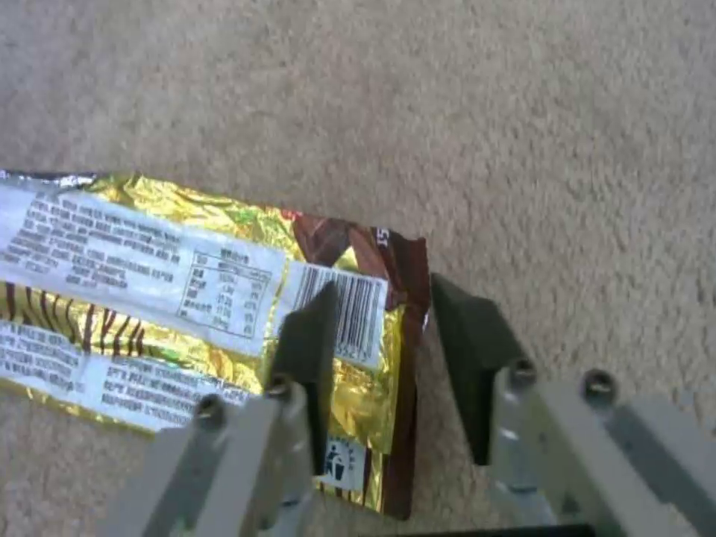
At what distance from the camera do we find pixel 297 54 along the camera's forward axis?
176 millimetres

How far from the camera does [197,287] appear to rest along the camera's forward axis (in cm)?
14.3

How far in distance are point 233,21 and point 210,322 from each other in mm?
115

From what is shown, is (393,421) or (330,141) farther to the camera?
(330,141)

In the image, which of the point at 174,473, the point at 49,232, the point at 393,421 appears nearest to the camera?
the point at 174,473

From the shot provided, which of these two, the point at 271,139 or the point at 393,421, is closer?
the point at 393,421

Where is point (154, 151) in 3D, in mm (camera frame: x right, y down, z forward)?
(-92, -39, 166)

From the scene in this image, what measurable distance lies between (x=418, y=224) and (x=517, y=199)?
0.142ft

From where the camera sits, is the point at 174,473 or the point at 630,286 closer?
the point at 174,473

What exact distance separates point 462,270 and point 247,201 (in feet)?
0.30

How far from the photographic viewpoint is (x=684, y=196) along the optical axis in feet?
0.51

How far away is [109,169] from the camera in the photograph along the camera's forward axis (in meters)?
0.16

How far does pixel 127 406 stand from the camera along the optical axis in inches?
5.32

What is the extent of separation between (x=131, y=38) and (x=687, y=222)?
0.26 metres

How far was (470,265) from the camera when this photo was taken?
0.492 ft

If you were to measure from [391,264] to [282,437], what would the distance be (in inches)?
3.02

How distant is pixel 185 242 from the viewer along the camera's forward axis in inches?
5.82

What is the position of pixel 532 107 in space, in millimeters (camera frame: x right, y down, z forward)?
(79, -54, 166)

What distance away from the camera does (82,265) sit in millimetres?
145

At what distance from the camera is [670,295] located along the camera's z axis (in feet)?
0.47

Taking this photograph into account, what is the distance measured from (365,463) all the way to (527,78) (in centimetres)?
14.5

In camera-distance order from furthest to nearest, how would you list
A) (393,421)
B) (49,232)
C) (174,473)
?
1. (49,232)
2. (393,421)
3. (174,473)

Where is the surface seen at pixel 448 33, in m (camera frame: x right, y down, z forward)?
(0.043, -0.083, 0.176)
